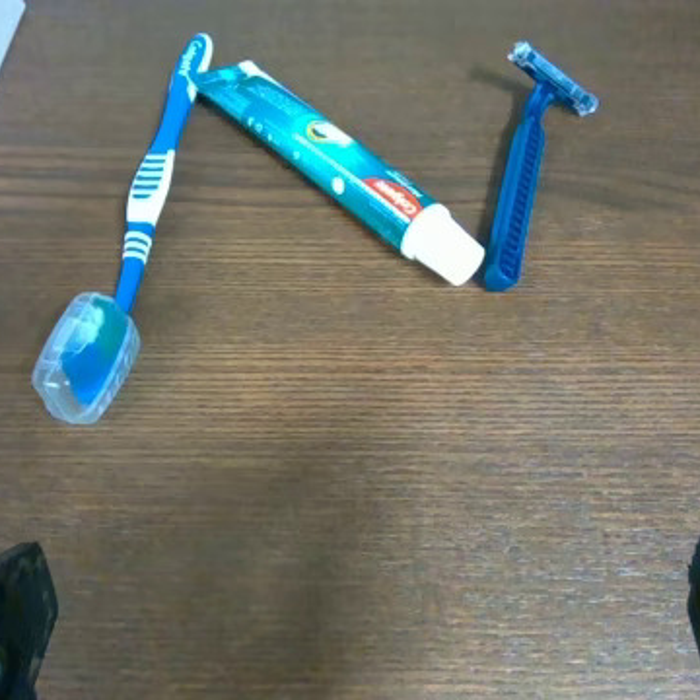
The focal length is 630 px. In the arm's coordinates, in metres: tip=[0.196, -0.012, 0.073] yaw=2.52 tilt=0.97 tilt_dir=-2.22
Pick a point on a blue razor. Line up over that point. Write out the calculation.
Blue razor: pixel (559, 88)
Where the gripper would land: (344, 642)
Offset right in the image ≈ 0.087 m
Offset up in the image ≈ 0.214 m
Image right, in the arm's axes = (cos(yaw), sin(yaw)) = (cos(2.52), sin(2.52)) = (-0.813, 0.582)
Image up, in the arm's axes = (-sin(yaw), cos(yaw)) = (-0.582, -0.813)
Move = offset right × image right + offset up × image up = 0.087 × (-0.813, 0.582) + 0.214 × (-0.582, -0.813) = (-0.195, -0.123) m
Target = tip + move = (0.196, -0.012) + (-0.195, -0.123) = (0.001, -0.135) m
Length of the move = √((-0.195)² + (-0.123)²) = 0.231 m
Lined up to begin with (within 0.02 m)? 0.231 ≥ 0.02, so no
